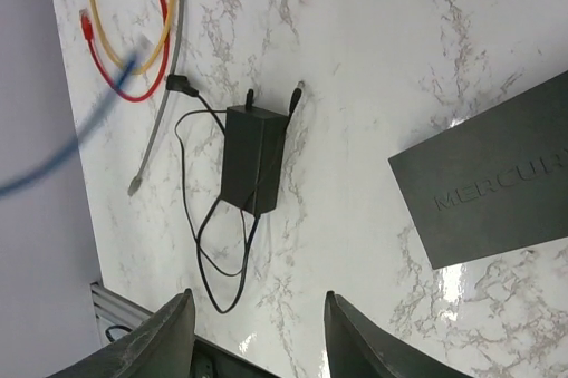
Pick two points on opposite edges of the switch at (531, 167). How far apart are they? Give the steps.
Physical size ≈ 9.8 cm
Opposite edges: (504, 102), (560, 237)
Size in the image = √((560 - 504)² + (237 - 102)²) = 146 px
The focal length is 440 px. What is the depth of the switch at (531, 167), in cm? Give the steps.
Distance = focal length × physical size / size in the image = 440 × 9.8 / 146 = 29.5 cm
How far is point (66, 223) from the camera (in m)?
0.88
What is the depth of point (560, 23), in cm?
27.8
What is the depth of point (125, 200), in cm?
73.5
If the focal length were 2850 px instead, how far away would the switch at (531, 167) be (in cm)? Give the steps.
Distance = focal length × physical size / size in the image = 2850 × 9.8 / 146 = 191.3 cm
